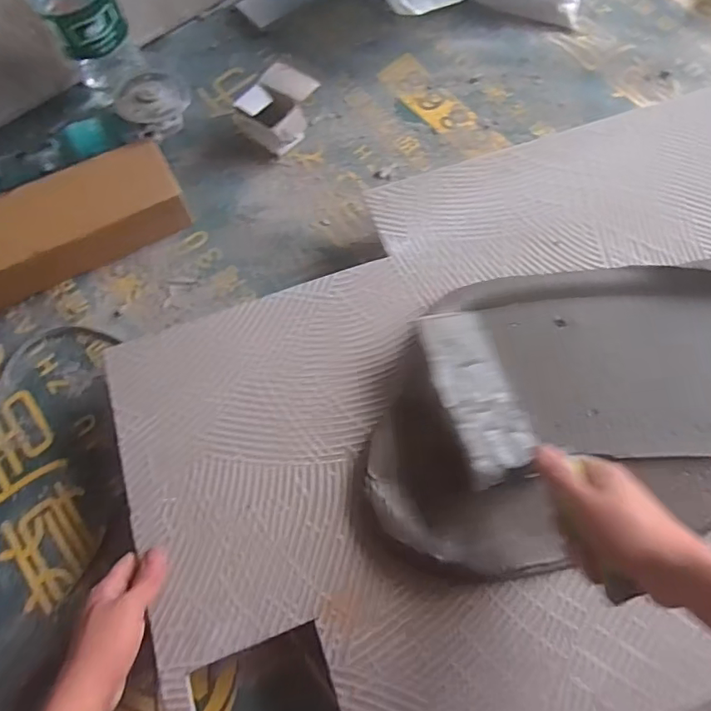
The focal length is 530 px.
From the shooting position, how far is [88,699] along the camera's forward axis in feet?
1.425

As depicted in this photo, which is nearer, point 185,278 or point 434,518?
point 434,518

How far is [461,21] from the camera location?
2.571ft

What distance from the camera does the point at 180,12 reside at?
2.594ft

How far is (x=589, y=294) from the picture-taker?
58.0cm

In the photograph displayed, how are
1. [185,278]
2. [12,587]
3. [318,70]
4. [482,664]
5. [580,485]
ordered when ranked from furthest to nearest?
[318,70]
[185,278]
[12,587]
[482,664]
[580,485]

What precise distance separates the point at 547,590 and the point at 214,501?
1.077 feet

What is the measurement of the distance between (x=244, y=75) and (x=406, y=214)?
364 mm

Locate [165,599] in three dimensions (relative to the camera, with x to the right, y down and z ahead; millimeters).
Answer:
(-173, 220, 520)

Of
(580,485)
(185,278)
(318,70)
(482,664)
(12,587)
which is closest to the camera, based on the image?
(580,485)

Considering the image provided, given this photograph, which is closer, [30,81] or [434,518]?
[434,518]

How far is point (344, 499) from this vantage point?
1.789ft

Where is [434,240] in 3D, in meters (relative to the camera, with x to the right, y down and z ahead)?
(0.095, -0.139, 0.618)

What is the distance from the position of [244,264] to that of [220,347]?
14.9cm

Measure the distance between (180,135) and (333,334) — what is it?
0.406 metres

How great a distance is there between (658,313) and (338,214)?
15.87 inches

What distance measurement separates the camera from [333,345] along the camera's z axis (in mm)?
588

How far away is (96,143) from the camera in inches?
26.74

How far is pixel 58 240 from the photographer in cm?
68.4

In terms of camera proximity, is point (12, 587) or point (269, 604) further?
point (12, 587)

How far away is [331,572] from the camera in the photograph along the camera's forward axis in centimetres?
52.6

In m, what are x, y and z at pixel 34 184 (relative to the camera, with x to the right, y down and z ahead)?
(-0.401, -0.218, 0.658)

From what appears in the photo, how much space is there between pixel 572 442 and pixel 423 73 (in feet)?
1.870
